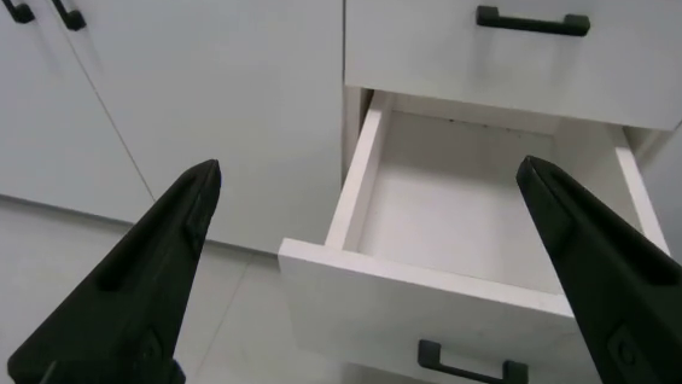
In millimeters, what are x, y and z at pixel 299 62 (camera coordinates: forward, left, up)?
(468, 48, 152)

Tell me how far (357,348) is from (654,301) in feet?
1.308

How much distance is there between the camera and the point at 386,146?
0.654m

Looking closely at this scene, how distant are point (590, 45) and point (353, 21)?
23.5 centimetres

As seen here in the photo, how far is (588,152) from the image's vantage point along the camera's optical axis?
53.5 cm

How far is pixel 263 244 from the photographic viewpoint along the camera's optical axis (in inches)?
30.73

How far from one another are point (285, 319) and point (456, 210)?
0.431 m

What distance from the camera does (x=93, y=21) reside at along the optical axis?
49.7 cm

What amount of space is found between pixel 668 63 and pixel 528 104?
0.125 metres

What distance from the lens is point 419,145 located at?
656mm

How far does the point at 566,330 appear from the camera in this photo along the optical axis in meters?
0.308

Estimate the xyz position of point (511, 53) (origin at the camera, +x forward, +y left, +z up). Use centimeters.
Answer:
(40.2, -17.4, 14.1)

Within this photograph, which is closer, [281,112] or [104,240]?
[281,112]

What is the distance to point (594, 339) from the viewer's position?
9.4 cm

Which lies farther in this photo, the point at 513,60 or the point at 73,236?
the point at 73,236

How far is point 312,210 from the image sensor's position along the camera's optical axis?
26.09 inches

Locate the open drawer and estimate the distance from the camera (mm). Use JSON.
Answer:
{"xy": [443, 306], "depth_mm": 327}
